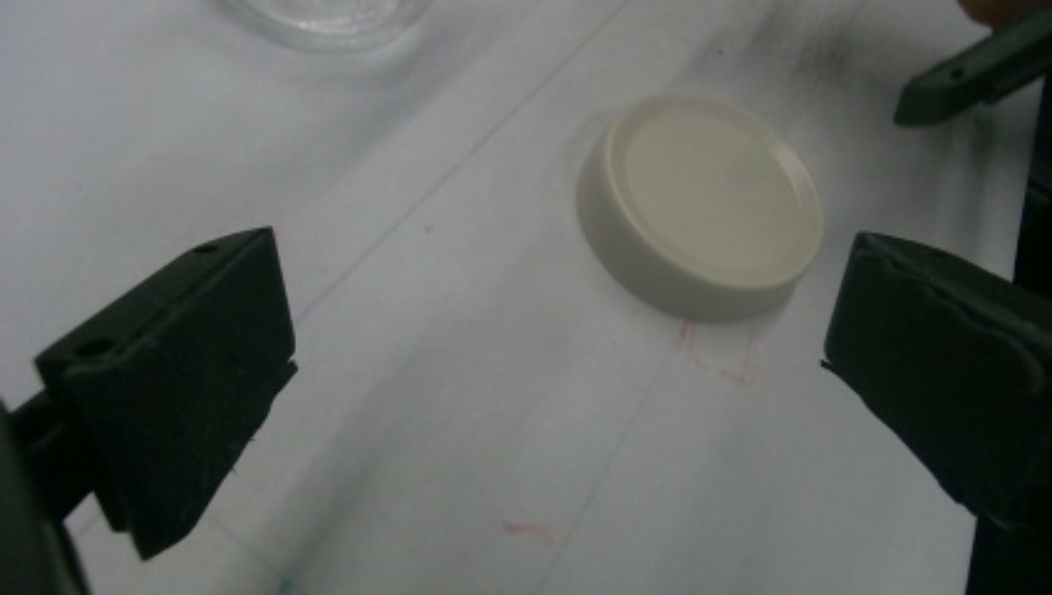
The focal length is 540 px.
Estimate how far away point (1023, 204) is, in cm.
24.9
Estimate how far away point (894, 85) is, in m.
0.268
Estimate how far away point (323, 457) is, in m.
0.133
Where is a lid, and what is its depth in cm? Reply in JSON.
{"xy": [700, 204], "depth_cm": 17.4}
